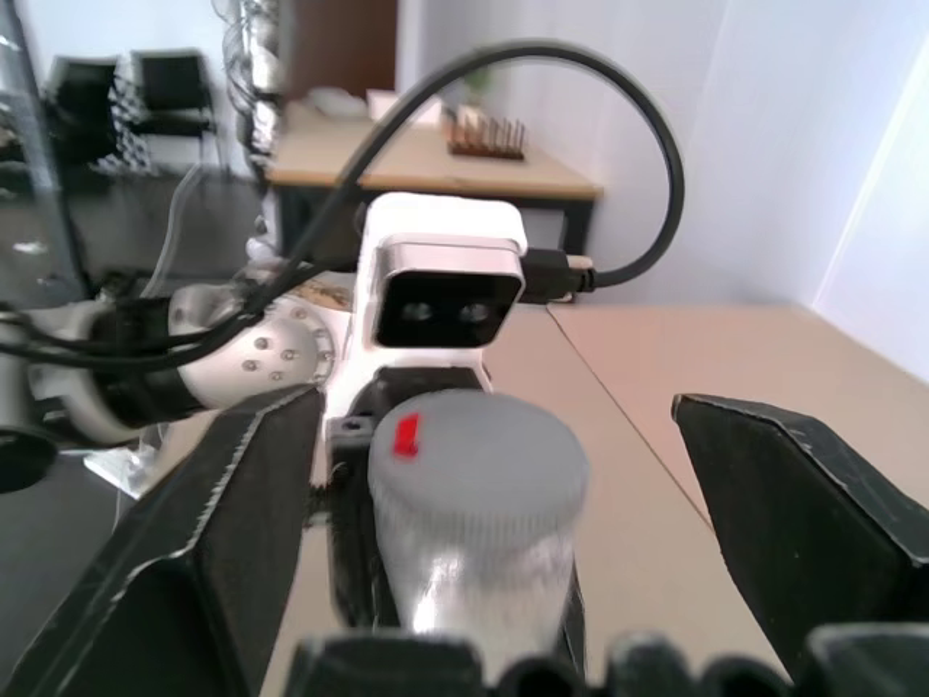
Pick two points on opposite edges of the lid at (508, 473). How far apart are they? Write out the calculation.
Actual size ≈ 4.4 cm
Opposite edges: (370, 450), (585, 486)
Size in pixels = √((585 − 370)² + (486 − 450)²) = 218 px
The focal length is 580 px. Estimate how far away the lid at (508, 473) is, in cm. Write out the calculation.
Depth = focal length × actual size / size in pixels = 580 × 4.4 / 218 = 11.7 cm
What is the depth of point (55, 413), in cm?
23.9
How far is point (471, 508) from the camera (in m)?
0.102
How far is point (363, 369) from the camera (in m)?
0.193
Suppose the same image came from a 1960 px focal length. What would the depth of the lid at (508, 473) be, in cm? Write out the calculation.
Depth = focal length × actual size / size in pixels = 1960 × 4.4 / 218 = 39.6 cm
